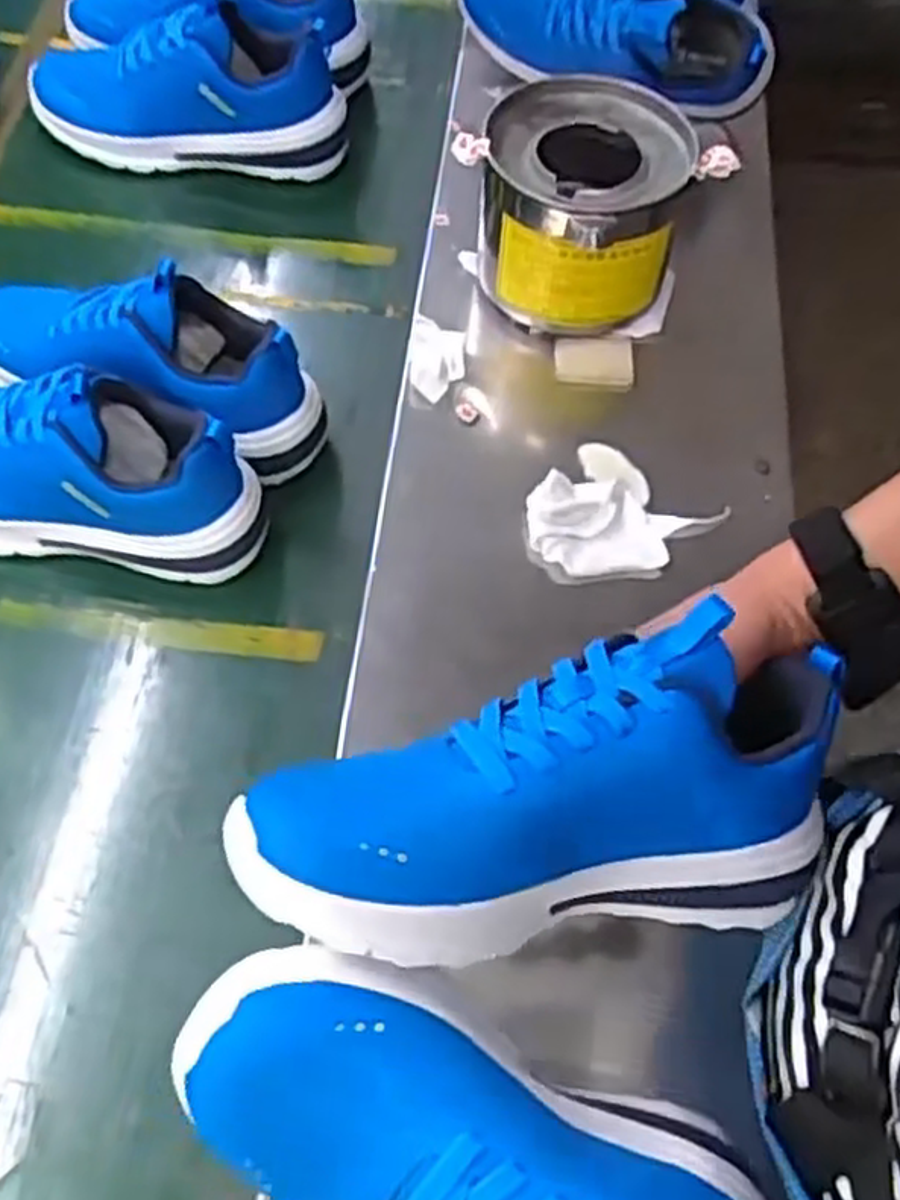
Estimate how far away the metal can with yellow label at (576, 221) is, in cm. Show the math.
Edge pixels: (589, 77), (589, 335)
Physical size ≈ 18.2 cm
Apparent size = 335 − 77 = 258 px
Focal length ≈ 1050 px
Distance from the camera = focal length × physical size ÷ apparent size = 1050 × 18.2 ÷ 258 = 74.1 cm
